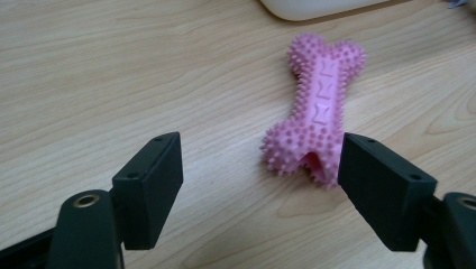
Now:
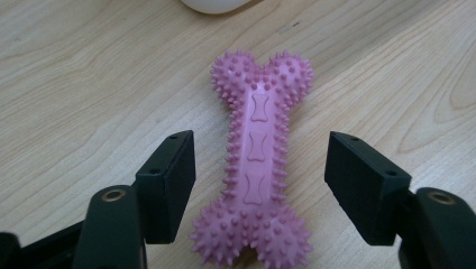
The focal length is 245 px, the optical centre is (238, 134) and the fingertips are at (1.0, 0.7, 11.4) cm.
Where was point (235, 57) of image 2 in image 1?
[311, 36]
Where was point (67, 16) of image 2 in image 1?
[176, 3]
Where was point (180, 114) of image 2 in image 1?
[254, 76]
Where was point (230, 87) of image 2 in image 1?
[305, 54]
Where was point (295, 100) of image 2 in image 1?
[351, 74]
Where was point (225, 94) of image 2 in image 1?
[298, 60]
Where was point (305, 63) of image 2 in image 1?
[362, 50]
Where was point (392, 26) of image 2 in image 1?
[421, 54]
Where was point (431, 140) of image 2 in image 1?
[453, 130]
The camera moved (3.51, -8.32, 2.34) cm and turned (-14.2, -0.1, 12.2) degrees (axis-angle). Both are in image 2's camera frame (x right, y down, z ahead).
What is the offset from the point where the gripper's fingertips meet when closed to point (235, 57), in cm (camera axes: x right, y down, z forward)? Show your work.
In image 1: (311, 36)
Lens distortion: small
Corrected for the turn = (311, 36) rotated by (14.2, 0.1, -12.2) degrees = (290, -60)
Shift in y = -60 - 57 = -117 px
Pixels from centre = -60 - 134 = -194 px
Depth = (focal length * move down - pixels from centre * move ahead) / shift = (245 * (-8.32) - (-194) * 2.34) / (-117) = (-2038.4 - (-453.96)) / (-117) = -1584.44 / (-117) = 13.5 cm
Right of the camera = (x - centre x) * depth / focal length = (235 - 238) * 13.5 / 245 = -0.2 cm
Down from the camera = (y - centre y) * depth / focal length = (57 - 134) * 13.5 / 245 = -4.2 cm
Offset = (right, down, depth) - fingertips = (-0.2, -4.2, 13.5) - (1.0, 0.7, 11.4) = (-1.2, -4.9, 2.1) cm
Between the fingers? no
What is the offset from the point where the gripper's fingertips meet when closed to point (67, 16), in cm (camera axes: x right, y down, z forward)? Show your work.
In image 1: (176, 3)
Lens distortion: small
Corrected for the turn = (176, 3) rotated by (14.2, 0.1, -12.2) degrees = (127, -68)
Shift in y = -68 - 16 = -84 px
Pixels from centre = -68 - 134 = -202 px
Depth = (focal length * move down - pixels from centre * move ahead) / shift = (245 * (-8.32) - (-202) * 2.34) / (-84) = (-2038.4 - (-472.68)) / (-84) = -1565.72 / (-84) = 18.6 cm
Right of the camera ~ -13.1 cm
Down from the camera ~ -9.2 cm
Offset = (right, down, depth) - fingertips = (-13.1, -9.2, 18.6) - (1.0, 0.7, 11.4) = (-14.1, -9.9, 7.2) cm
Between the fingers? no
